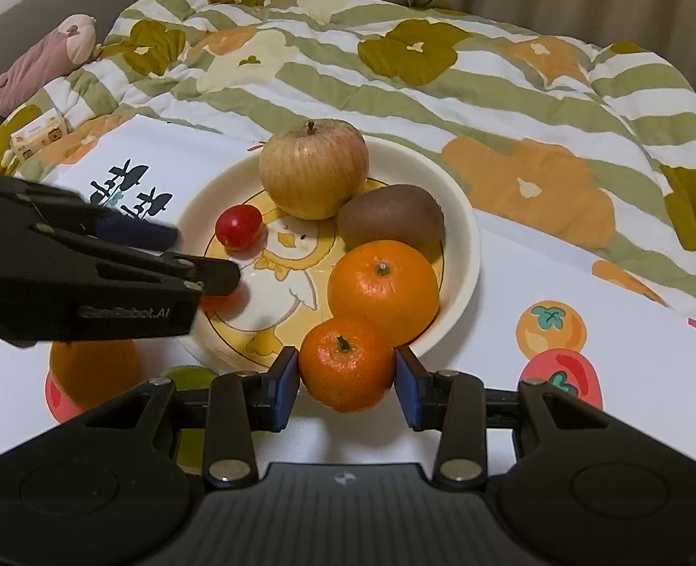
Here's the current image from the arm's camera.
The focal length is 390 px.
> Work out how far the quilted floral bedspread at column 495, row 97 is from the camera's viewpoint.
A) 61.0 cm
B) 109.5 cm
A
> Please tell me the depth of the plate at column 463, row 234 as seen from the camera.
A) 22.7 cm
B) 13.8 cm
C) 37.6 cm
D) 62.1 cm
A
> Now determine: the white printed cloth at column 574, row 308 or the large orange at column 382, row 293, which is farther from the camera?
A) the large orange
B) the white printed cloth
B
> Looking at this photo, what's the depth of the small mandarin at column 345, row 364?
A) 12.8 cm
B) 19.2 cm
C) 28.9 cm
A
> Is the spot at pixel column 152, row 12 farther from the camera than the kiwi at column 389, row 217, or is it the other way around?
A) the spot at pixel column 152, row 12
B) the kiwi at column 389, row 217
A
